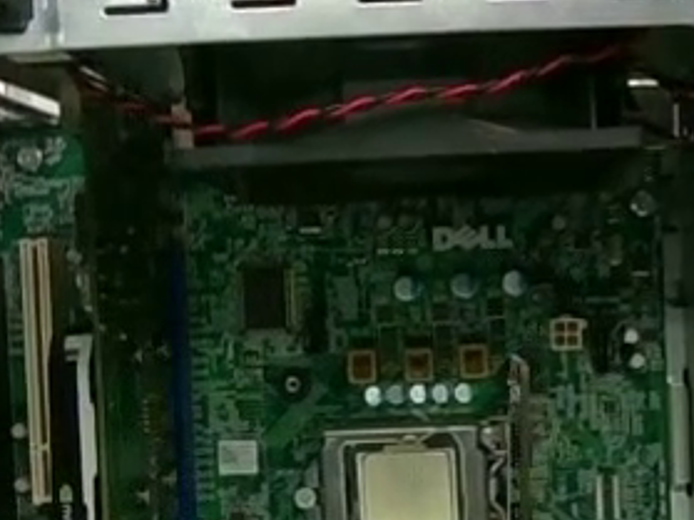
50 centimeters — is the processor located at (409, 498) closer than that to the camera?
yes
I need to know if the point at (210, 100) is closer than 30 centimeters to the camera.
yes
In this picture, how far from the camera is the point at (227, 58) in centimeters?
19.3 centimeters.
Give the depth of the point at (327, 237) relative to the camera. [centimeters]
The point at (327, 237) sits about 33.2 centimeters away.
Tell me the distance between the camera and the point at (558, 342). [centimeters]
It's 31.9 centimeters away.
The point at (36, 269) vs the point at (384, 128): is the first one farther from the camera?
yes
camera to the point at (555, 103) distance pls
[centimeters]
Depth: 18.4 centimeters.
